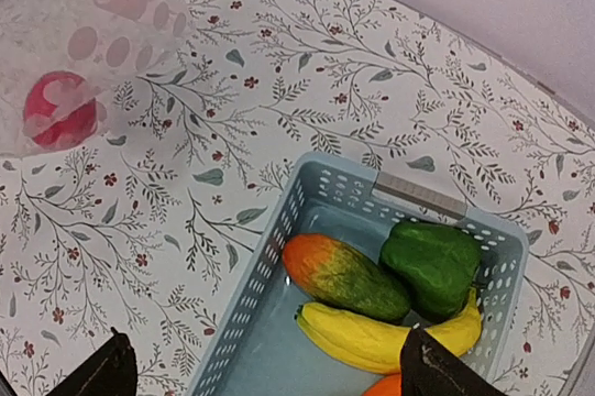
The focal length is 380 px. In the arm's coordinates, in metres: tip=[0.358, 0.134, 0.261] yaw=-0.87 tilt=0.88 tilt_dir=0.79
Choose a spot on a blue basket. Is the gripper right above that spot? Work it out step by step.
Blue basket: at (262, 376)
Where the gripper would land: (295, 330)
Error right in the image: about -0.032 m
Error up in the image: about -0.044 m
Image right, in the arm's axes = (cos(yaw), sin(yaw)) = (cos(-0.87), sin(-0.87)) = (0.645, -0.764)
Image up, in the arm's axes = (-sin(yaw), cos(yaw)) = (0.764, 0.645)
Move = error right * image right + error up * image up = -0.032 * (0.645, -0.764) + (-0.044) * (0.764, 0.645) = (-0.054, -0.004) m
Goal = tip + move = (0.358, 0.134) + (-0.054, -0.004) = (0.304, 0.130) m
Distance to move = sqrt((-0.054)^2 + (-0.004)^2) = 0.054 m
Lined up (within 0.02 m)? 0.054 >= 0.02, so no
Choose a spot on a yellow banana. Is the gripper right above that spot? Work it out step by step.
Yellow banana: at (360, 341)
Where the gripper would land: (295, 330)
Error right in the image: about 0.051 m
Error up in the image: about -0.010 m
Image right, in the arm's axes = (cos(yaw), sin(yaw)) = (cos(-0.87), sin(-0.87)) = (0.645, -0.764)
Image up, in the arm's axes = (-sin(yaw), cos(yaw)) = (0.764, 0.645)
Move = error right * image right + error up * image up = 0.051 * (0.645, -0.764) + (-0.010) * (0.764, 0.645) = (0.025, -0.045) m
Goal = tip + move = (0.358, 0.134) + (0.025, -0.045) = (0.383, 0.089) m
Distance to move = sqrt(0.025^2 + (-0.045)^2) = 0.051 m
Lined up (within 0.02 m)? 0.051 >= 0.02, so no
